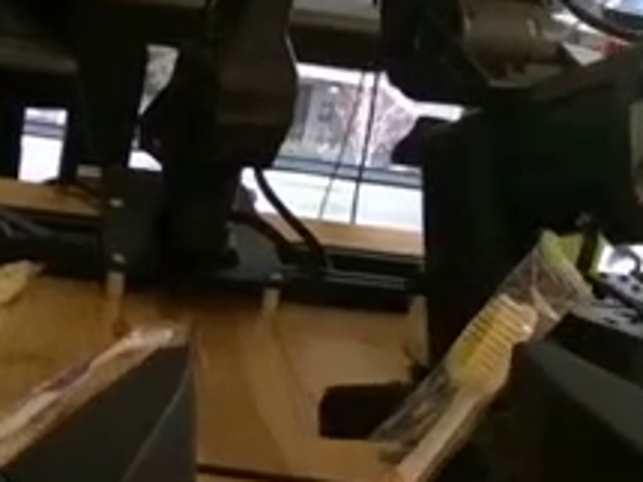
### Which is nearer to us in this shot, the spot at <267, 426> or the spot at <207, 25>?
The spot at <267, 426>

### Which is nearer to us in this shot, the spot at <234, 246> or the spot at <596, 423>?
The spot at <596, 423>

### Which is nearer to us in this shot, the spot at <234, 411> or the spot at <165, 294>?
The spot at <234, 411>

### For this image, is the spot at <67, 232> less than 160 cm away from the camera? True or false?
True

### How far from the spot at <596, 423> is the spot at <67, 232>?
About 62.3 cm

